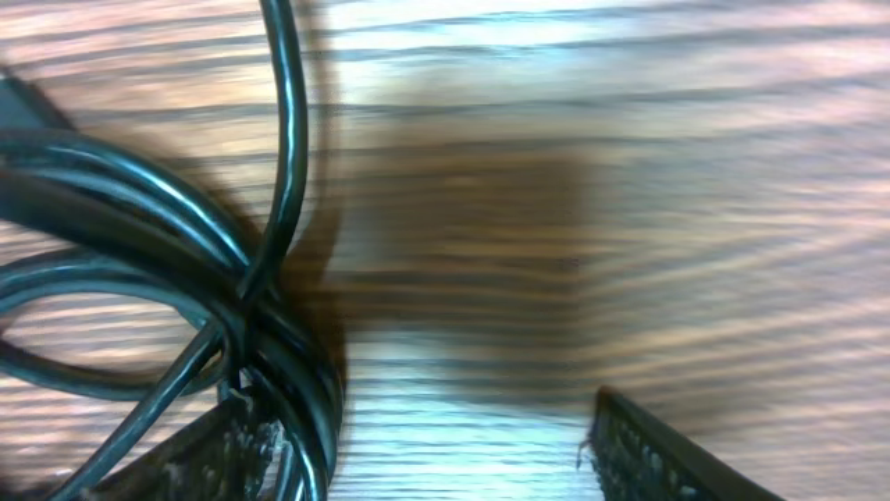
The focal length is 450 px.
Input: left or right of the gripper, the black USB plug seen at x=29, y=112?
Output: left
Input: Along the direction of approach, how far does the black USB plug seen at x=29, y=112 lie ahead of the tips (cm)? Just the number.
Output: 1.9
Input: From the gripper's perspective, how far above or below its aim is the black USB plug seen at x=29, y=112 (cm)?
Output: up 5.9
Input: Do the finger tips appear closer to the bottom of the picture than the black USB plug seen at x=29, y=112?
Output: yes
